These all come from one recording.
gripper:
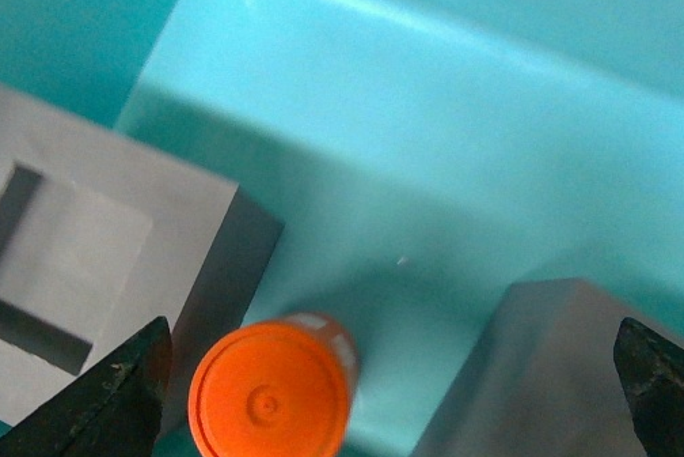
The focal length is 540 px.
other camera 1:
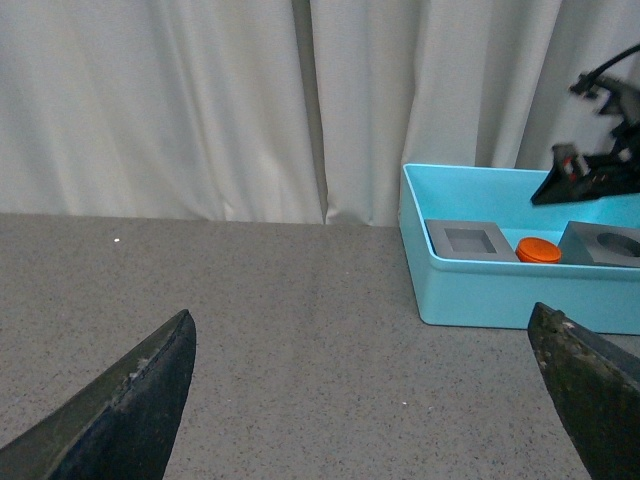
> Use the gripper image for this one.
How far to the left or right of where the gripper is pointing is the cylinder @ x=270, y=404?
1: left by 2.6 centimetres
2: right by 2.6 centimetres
1
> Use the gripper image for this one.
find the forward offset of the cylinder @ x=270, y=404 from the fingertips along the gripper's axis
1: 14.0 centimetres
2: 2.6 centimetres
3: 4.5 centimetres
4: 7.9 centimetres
2
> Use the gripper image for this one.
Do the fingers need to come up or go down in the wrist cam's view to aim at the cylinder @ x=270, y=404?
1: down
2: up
1
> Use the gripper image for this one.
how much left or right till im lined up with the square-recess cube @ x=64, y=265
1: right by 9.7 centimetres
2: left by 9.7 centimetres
2
